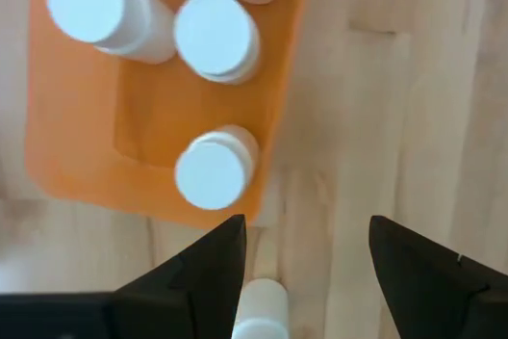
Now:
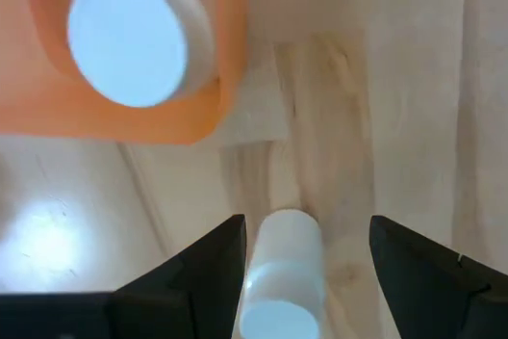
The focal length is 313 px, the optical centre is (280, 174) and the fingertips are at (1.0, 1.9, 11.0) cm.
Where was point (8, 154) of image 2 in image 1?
[51, 203]
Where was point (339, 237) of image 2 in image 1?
[300, 303]
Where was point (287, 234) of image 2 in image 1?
[263, 298]
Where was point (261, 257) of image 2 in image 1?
[243, 314]
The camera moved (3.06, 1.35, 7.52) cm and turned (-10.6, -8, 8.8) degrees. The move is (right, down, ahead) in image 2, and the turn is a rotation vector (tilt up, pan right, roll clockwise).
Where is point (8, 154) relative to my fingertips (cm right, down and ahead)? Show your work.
In image 1: (51, 203)
Lens distortion: small
With the camera's turn undone = (51, 203) rotated by (10.6, 8, -8.8) degrees = (116, 174)
Shift in x = 116 - 8 = 108 px
Pixels from centre = 116 - 280 = -164 px
Depth = (focal length * move right - pixels from centre * move ahead) / shift = (313 * 3.06 - (-164) * 7.52) / 108 = (957.78 - (-1233.28)) / 108 = 2191.06 / 108 = 20.3 cm
Right of the camera: about -18.0 cm
Down from the camera: about -1.3 cm
Offset = (right, down, depth) - fingertips = (-18.0, -1.3, 20.3) - (1.0, 1.9, 11.0) = (-19.0, -3.2, 9.3) cm
Between the fingers? no
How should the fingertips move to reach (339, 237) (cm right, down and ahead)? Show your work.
In image 1: (300, 303)
Lens distortion: small
With the camera's turn undone = (300, 303) rotated by (10.6, 8, -8.8) degrees = (357, 234)
Shift in x = 357 - 339 = 18 px
Pixels from centre = 357 - 280 = 77 px
Depth = (focal length * move right - pixels from centre * move ahead) / shift = (313 * 3.06 - 77 * 7.52) / 18 = (957.78 - 579.04) / 18 = 378.74 / 18 = 21.0 cm
Right of the camera = (x - centre x) * depth / focal length = (339 - 280) * 21.0 / 313 = 4.0 cm
Down from the camera = (y - centre y) * depth / focal length = (237 - 174) * 21.0 / 313 = 4.2 cm
Offset = (right, down, depth) - fingertips = (4.0, 4.2, 21.0) - (1.0, 1.9, 11.0) = (3.0, 2.3, 10.0) cm
Between the fingers? no
